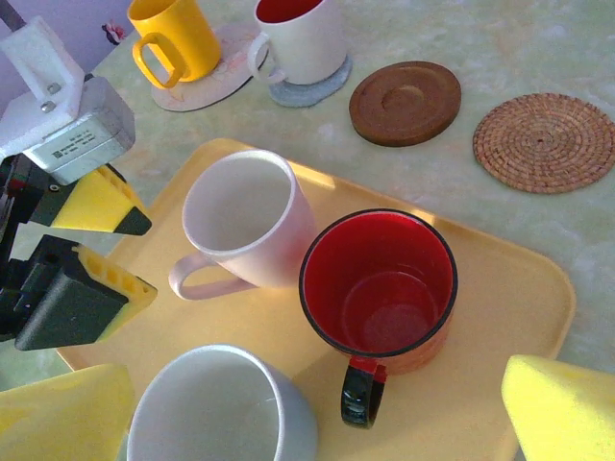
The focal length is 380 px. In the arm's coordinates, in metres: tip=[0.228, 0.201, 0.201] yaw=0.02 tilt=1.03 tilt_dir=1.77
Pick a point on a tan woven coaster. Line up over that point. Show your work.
Tan woven coaster: at (544, 141)
Spot straight below the gripper: (399, 431)
Gap right in the image: about 0.152 m
Gap up in the image: about 0.208 m
Image right, in the arm's axes = (cos(yaw), sin(yaw)) = (cos(0.02), sin(0.02)) = (1.000, 0.020)
Image up, in the arm's axes = (-sin(yaw), cos(yaw)) = (-0.020, 1.000)
Move = gap right * image right + gap up * image up = 0.152 * (1.000, 0.020) + 0.208 * (-0.020, 1.000) = (0.148, 0.211) m
New position = tip + move = (0.228, 0.201) + (0.148, 0.211) = (0.376, 0.412) m
Distance to move = sqrt(0.148^2 + 0.211^2) = 0.258 m
Lined up to begin with (within 0.02 m)? 0.258 >= 0.02, so no
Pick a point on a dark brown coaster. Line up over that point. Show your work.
Dark brown coaster: at (405, 101)
Spot straight below the gripper: (399, 431)
Gap right in the image: about 0.050 m
Gap up in the image: about 0.293 m
Image right, in the arm's axes = (cos(yaw), sin(yaw)) = (cos(0.02), sin(0.02)) = (1.000, 0.020)
Image up, in the arm's axes = (-sin(yaw), cos(yaw)) = (-0.020, 1.000)
Move = gap right * image right + gap up * image up = 0.050 * (1.000, 0.020) + 0.293 * (-0.020, 1.000) = (0.044, 0.294) m
New position = tip + move = (0.228, 0.201) + (0.044, 0.294) = (0.272, 0.495) m
Distance to move = sqrt(0.044^2 + 0.294^2) = 0.297 m
Lined up to begin with (within 0.02 m)? 0.297 >= 0.02, so no
